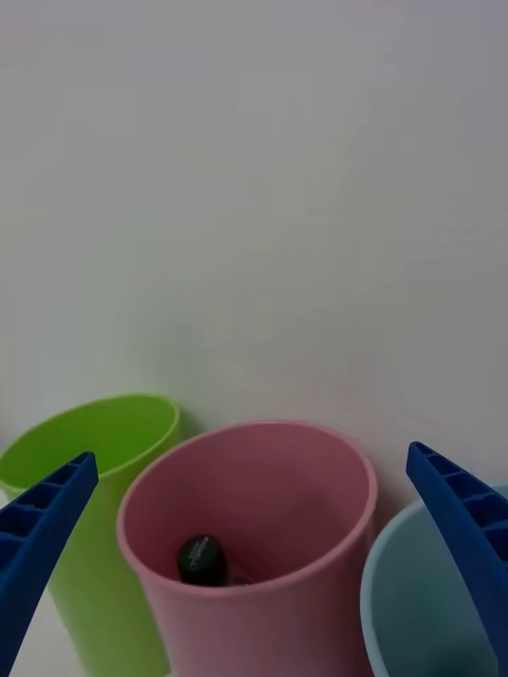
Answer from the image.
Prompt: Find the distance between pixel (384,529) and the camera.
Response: 21.7 centimetres.

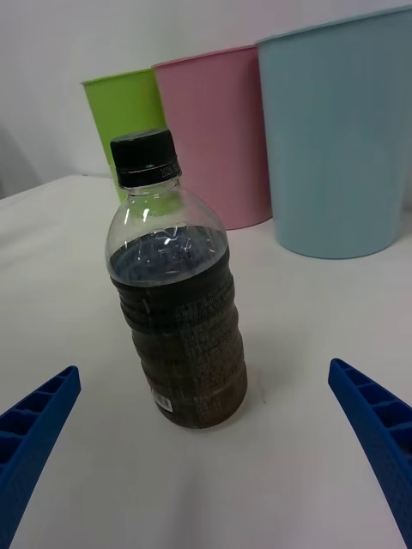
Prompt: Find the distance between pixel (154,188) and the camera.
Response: 16.2 centimetres.

